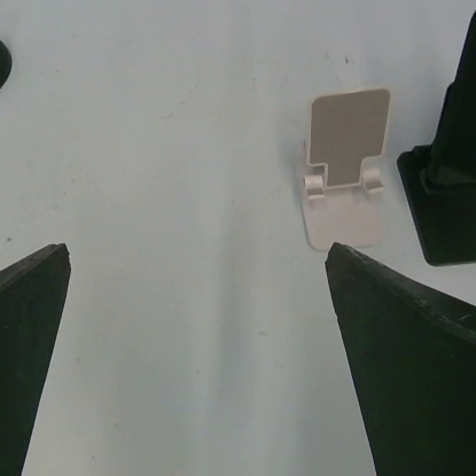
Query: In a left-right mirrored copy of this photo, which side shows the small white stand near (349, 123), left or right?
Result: left
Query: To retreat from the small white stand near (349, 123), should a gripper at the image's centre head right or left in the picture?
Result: left
